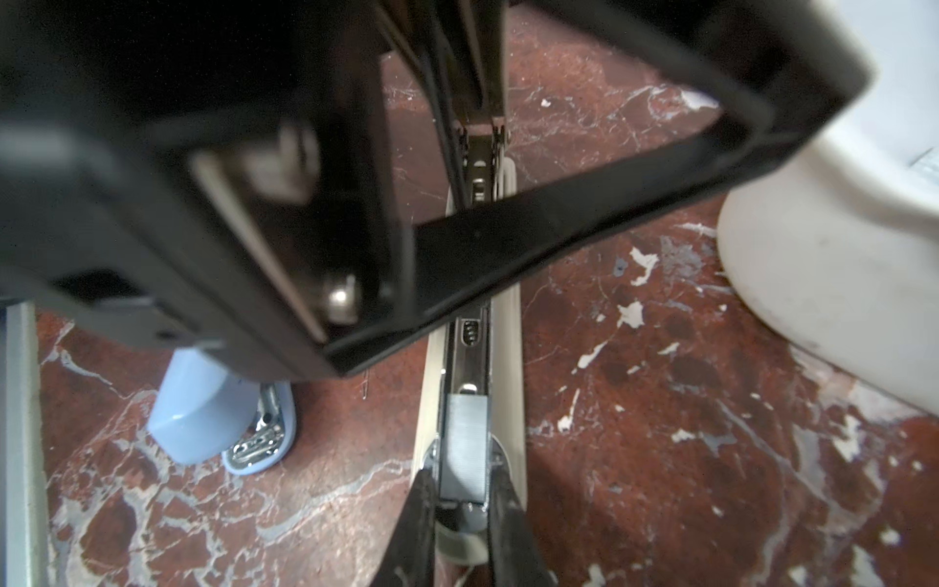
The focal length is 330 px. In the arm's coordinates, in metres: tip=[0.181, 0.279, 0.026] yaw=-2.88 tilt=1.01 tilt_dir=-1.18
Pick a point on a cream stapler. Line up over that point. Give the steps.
Cream stapler: pixel (510, 381)
Where the gripper would land: (453, 485)
Offset right in the image ~ 0.019 m
Offset up in the image ~ 0.031 m
Image right, in the arm's axes = (cos(yaw), sin(yaw)) = (cos(-2.88), sin(-2.88)) = (-0.966, -0.259)
Image up, in the arm's axes = (-sin(yaw), cos(yaw)) = (0.259, -0.966)
Move = offset right * image right + offset up * image up = 0.019 * (-0.966, -0.259) + 0.031 * (0.259, -0.966) = (-0.010, -0.035) m
Goal = tip + move = (0.181, 0.279) + (-0.010, -0.035) = (0.171, 0.244) m
Distance to move = sqrt((-0.010)**2 + (-0.035)**2) = 0.036 m
Lined up before moving (within 0.02 m)? 0.036 >= 0.02, so no
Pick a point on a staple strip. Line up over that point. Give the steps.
Staple strip: pixel (462, 441)
Where the gripper would land: (453, 485)
Offset right in the image ~ 0.005 m
Offset up in the image ~ 0.010 m
Image right, in the arm's axes = (cos(yaw), sin(yaw)) = (cos(-2.88), sin(-2.88)) = (-0.966, -0.259)
Image up, in the arm's axes = (-sin(yaw), cos(yaw)) = (0.259, -0.966)
Move = offset right * image right + offset up * image up = 0.005 * (-0.966, -0.259) + 0.010 * (0.259, -0.966) = (-0.002, -0.011) m
Goal = tip + move = (0.181, 0.279) + (-0.002, -0.011) = (0.179, 0.268) m
Distance to move = sqrt((-0.002)**2 + (-0.011)**2) = 0.011 m
Lined up before moving (within 0.02 m)? 0.011 < 0.02, so yes
